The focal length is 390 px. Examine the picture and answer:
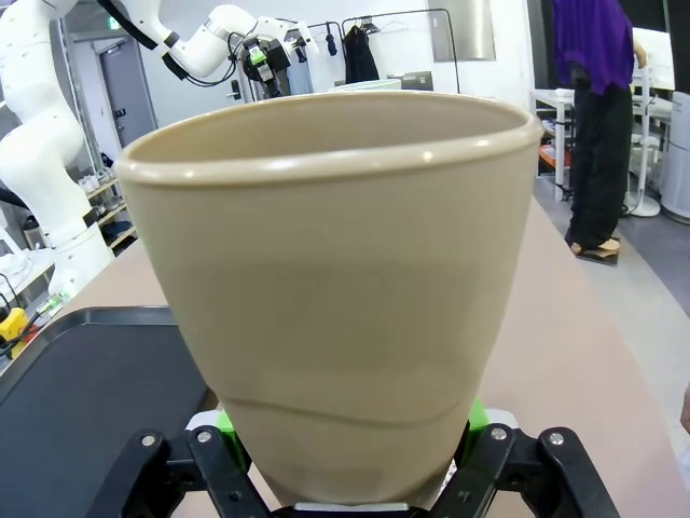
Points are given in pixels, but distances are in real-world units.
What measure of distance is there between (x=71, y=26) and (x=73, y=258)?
11.368ft

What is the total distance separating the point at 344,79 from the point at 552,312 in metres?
3.65

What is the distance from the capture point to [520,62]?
325.0 centimetres

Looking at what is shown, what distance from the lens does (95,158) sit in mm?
2997

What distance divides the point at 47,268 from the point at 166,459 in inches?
41.90

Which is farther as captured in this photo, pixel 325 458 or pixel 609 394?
pixel 609 394

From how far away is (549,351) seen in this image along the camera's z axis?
236 mm

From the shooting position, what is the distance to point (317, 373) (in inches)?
2.53

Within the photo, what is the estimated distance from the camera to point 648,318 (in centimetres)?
131.4

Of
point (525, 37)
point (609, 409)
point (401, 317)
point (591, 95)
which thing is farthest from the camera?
point (525, 37)

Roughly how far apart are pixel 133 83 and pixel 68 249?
4.00 metres

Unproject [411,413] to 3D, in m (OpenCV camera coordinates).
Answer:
(0.012, 0.029, 0.074)

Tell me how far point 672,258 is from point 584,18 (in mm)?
1324

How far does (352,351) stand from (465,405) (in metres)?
0.04

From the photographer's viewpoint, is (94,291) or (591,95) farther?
(591,95)

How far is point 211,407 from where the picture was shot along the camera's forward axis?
239 mm

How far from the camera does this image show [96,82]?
331.7 centimetres

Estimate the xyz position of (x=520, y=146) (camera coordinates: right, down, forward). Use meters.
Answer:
(0.025, -0.018, 0.052)

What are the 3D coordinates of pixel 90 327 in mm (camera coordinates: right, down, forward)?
(-277, 62, 350)

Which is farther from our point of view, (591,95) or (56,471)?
(591,95)

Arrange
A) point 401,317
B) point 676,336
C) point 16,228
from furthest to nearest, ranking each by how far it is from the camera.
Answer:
point 16,228 > point 676,336 > point 401,317

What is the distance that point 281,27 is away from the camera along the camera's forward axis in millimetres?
659

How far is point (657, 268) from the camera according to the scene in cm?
159.3
